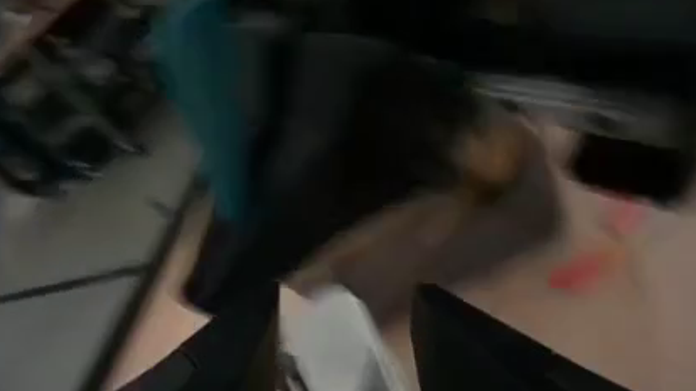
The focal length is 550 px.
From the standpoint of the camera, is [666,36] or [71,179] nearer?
[666,36]

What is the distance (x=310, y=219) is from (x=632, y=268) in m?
0.26

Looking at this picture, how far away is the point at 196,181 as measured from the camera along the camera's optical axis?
2.320 ft

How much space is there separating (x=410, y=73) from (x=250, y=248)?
0.06m

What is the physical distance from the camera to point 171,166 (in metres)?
3.12

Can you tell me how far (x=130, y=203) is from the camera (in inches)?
121.02

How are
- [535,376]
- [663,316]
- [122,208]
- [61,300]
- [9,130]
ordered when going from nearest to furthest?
[535,376] < [663,316] < [61,300] < [122,208] < [9,130]

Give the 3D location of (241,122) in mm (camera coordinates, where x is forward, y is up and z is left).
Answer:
(138, 19, 27)

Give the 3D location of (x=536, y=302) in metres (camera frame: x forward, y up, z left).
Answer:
(0.348, -0.067, -0.117)

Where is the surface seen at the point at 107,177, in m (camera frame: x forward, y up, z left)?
(3.576, 0.121, 1.632)

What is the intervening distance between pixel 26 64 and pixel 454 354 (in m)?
3.86

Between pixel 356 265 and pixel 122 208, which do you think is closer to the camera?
pixel 356 265

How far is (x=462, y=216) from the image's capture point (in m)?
0.41

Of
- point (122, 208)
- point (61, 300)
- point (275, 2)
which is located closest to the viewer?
point (275, 2)

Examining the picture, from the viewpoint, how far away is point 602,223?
1.190 feet

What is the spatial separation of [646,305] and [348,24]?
25.4 centimetres

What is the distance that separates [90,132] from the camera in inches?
143.61

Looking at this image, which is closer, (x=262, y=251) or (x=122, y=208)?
(x=262, y=251)

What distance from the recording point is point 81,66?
3387mm

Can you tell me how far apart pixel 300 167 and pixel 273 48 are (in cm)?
3.4

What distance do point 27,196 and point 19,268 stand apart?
1.09 meters

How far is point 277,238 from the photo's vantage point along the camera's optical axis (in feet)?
0.46

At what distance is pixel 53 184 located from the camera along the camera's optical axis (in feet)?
12.44
